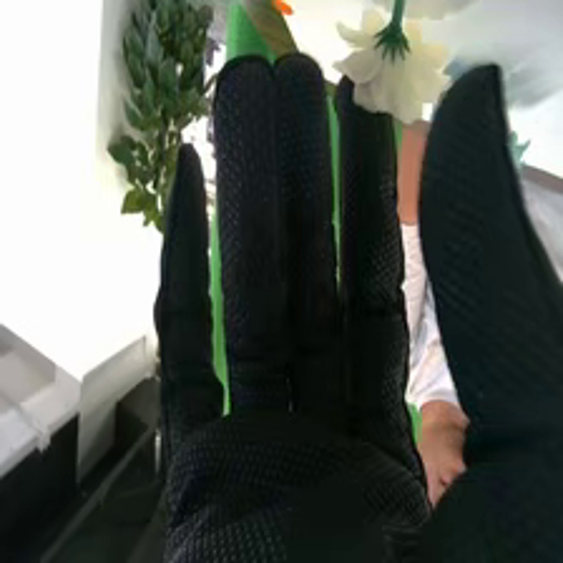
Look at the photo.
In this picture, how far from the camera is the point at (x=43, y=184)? 232.9 cm
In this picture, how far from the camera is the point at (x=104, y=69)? 227.6 cm
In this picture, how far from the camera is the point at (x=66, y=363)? 253.6 cm
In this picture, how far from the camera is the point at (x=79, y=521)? 225.1 cm
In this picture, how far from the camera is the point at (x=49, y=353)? 254.7 cm
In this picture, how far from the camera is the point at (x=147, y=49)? 238.8 cm
